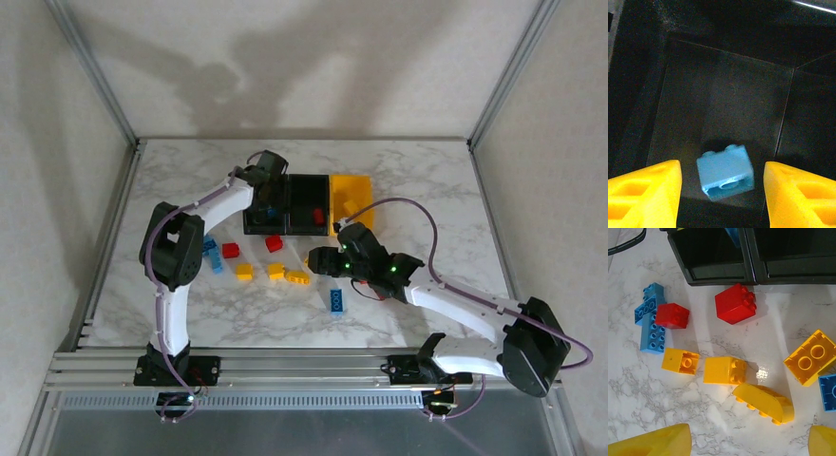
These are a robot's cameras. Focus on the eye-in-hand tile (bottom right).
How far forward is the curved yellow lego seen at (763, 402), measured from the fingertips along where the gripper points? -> Close to 9.5cm.
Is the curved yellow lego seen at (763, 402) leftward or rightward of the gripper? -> Should be right.
